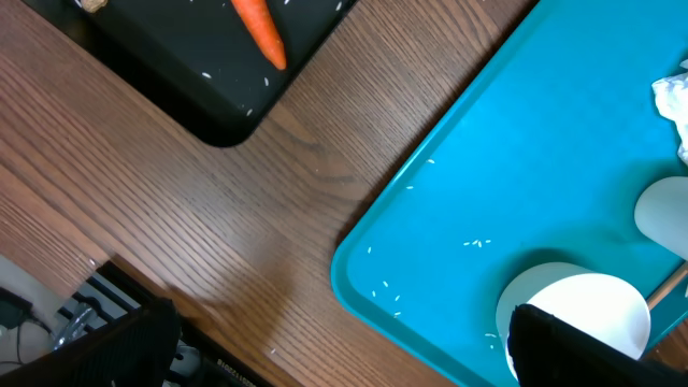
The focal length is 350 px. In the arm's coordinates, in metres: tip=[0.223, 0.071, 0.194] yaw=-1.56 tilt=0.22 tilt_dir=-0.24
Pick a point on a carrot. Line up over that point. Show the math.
Carrot: pixel (273, 46)
Spot straight below the gripper: (331, 176)
Offset right in the picture: about -0.041 m
Offset up in the picture: about 0.097 m
Picture right, in the arm's axes = (cos(yaw), sin(yaw)) = (cos(-1.56), sin(-1.56)) = (0.011, -1.000)
Picture up, in the arm's axes = (-sin(yaw), cos(yaw)) = (1.000, 0.011)
Move = offset right * picture right + offset up * picture up = -0.041 * (0.011, -1.000) + 0.097 * (1.000, 0.011) = (0.097, 0.042) m
New position = tip + move = (0.223, 0.071) + (0.097, 0.042) = (0.320, 0.113) m
Distance to move = sqrt(0.097^2 + 0.042^2) = 0.106 m
Lined up before the move (within 0.02 m)? 0.106 >= 0.02, so no
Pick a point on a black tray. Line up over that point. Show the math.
Black tray: pixel (163, 41)
Spot straight below the gripper: (331, 176)
Offset right in the picture: about -0.125 m
Offset up in the picture: about 0.103 m
Picture right, in the arm's axes = (cos(yaw), sin(yaw)) = (cos(-1.56), sin(-1.56)) = (0.011, -1.000)
Picture up, in the arm's axes = (-sin(yaw), cos(yaw)) = (1.000, 0.011)
Move = offset right * picture right + offset up * picture up = -0.125 * (0.011, -1.000) + 0.103 * (1.000, 0.011) = (0.102, 0.126) m
New position = tip + move = (0.223, 0.071) + (0.102, 0.126) = (0.325, 0.197) m
Distance to move = sqrt(0.102^2 + 0.126^2) = 0.162 m
Lined up before the move (within 0.02 m)? 0.162 >= 0.02, so no
